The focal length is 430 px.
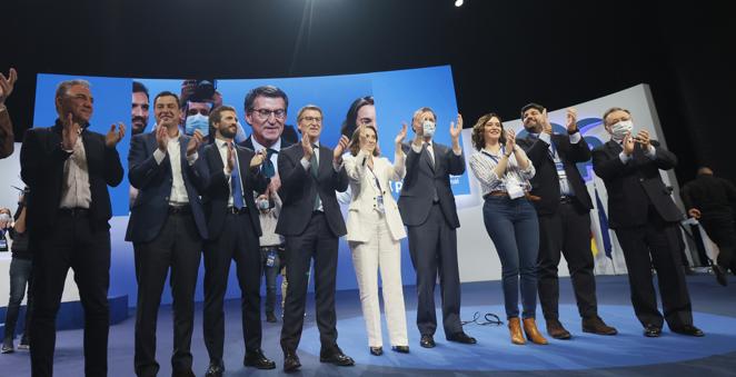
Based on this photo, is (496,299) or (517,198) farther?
(496,299)

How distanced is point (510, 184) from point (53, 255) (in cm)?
289

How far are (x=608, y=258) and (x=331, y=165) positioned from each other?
6890mm

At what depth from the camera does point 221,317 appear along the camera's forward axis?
280cm

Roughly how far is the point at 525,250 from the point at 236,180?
7.14ft

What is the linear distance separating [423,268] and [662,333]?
70.3 inches

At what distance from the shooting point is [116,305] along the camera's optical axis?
5.66 m

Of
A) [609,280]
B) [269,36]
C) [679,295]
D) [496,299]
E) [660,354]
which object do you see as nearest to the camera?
[660,354]

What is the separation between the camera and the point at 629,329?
334cm

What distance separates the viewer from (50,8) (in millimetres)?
6938

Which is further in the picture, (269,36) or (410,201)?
(269,36)

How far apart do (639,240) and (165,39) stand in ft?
26.3

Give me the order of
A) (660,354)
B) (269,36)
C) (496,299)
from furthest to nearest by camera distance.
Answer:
(269,36) → (496,299) → (660,354)

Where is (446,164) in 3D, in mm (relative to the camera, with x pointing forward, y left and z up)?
(3637, -658, 205)

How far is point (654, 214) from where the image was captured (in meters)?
3.36

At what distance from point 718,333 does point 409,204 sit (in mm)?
2344

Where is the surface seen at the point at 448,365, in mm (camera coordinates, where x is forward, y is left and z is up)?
(2617, -487, -1068)

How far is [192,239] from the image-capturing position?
8.84ft

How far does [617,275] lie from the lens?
7.76m

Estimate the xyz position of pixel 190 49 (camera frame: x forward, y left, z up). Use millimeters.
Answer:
(8148, 3335, 2613)

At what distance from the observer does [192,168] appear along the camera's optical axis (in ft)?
9.04

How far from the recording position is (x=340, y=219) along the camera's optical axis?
3.11 metres

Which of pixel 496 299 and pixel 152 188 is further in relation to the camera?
pixel 496 299
